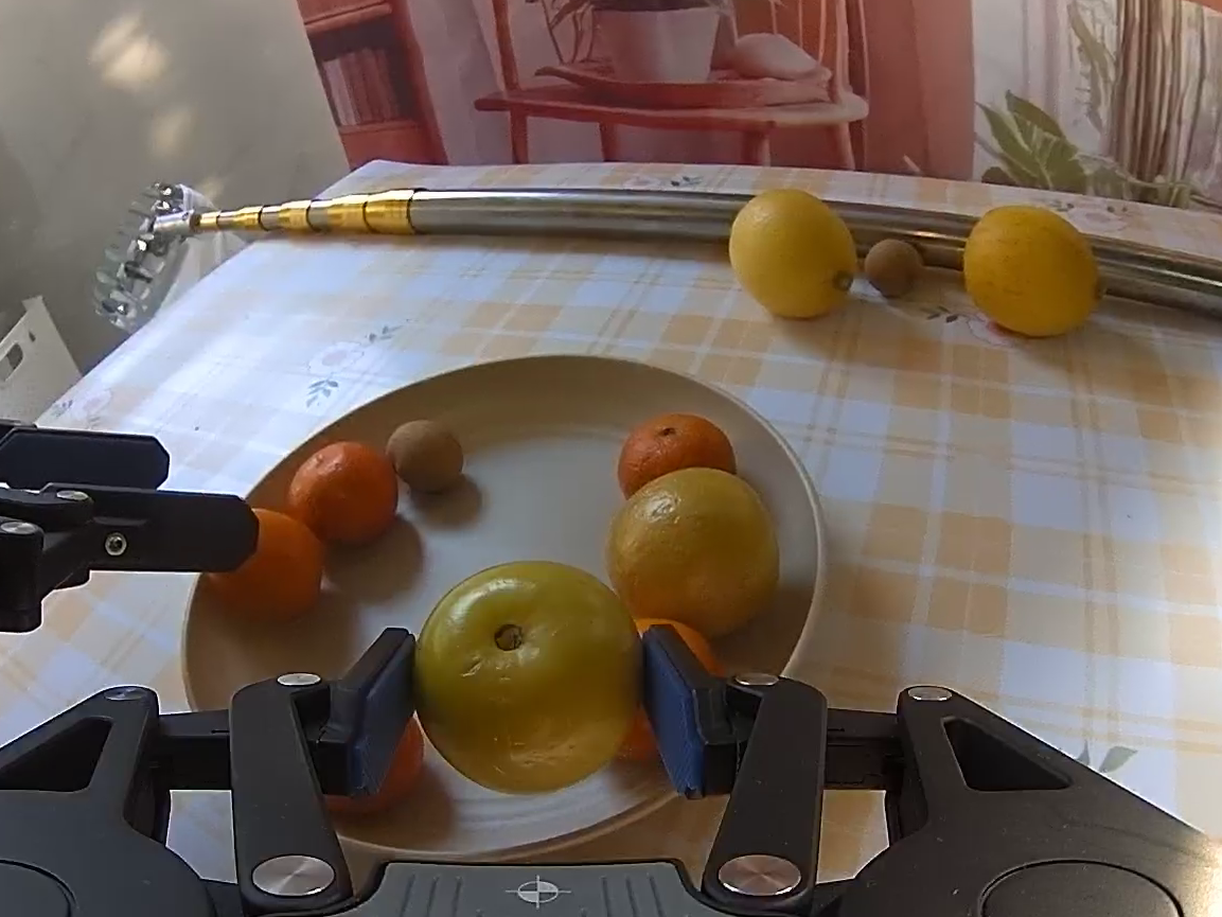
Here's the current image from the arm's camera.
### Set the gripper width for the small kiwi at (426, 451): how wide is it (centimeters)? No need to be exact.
3

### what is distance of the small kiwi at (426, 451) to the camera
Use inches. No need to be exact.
11

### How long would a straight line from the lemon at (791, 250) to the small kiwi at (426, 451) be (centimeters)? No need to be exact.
17

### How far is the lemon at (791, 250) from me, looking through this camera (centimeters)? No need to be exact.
32

